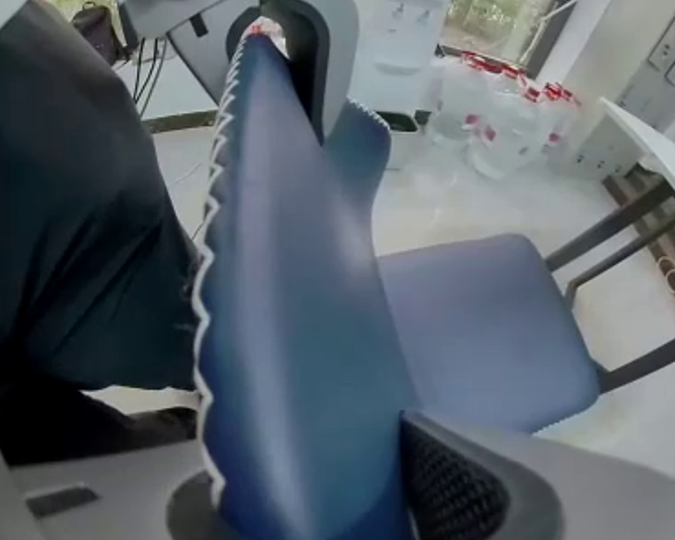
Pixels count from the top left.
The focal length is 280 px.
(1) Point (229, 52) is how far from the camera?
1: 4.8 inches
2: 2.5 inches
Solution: 1
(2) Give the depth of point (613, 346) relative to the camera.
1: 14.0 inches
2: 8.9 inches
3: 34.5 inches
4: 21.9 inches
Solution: 3
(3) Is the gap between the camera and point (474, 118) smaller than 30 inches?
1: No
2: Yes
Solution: 1
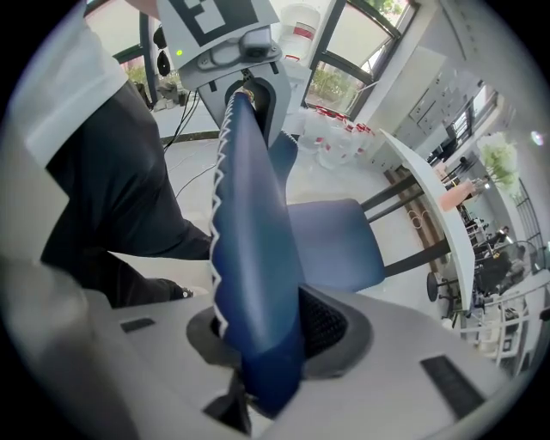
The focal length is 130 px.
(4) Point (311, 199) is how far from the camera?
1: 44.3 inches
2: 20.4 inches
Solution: 1
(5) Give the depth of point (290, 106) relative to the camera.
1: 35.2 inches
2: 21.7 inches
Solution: 1
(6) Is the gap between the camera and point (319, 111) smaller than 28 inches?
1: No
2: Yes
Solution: 1
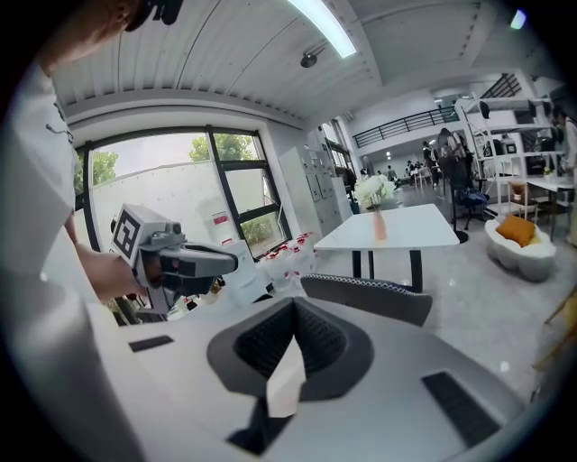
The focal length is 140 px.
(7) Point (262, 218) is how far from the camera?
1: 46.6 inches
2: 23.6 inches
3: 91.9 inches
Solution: 3
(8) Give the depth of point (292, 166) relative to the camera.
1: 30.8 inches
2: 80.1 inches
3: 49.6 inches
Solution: 2
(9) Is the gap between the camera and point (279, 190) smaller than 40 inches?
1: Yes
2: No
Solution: 2
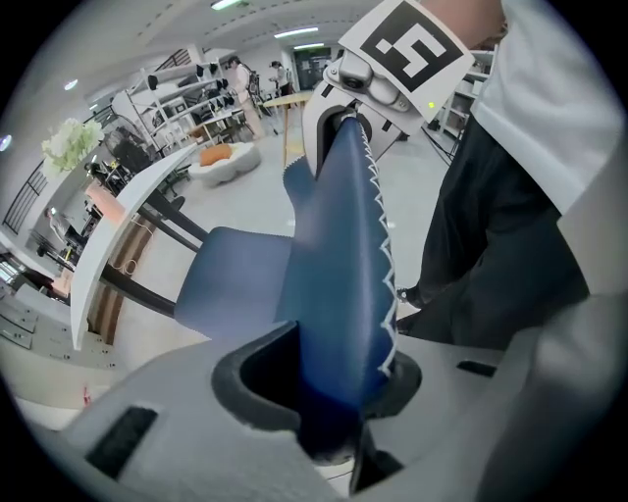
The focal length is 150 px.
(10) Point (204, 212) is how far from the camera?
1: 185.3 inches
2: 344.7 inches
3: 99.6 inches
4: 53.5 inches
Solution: 4
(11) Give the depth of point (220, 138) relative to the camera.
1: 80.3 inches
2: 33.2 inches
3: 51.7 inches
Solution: 1
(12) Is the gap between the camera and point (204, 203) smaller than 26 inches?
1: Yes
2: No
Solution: 2
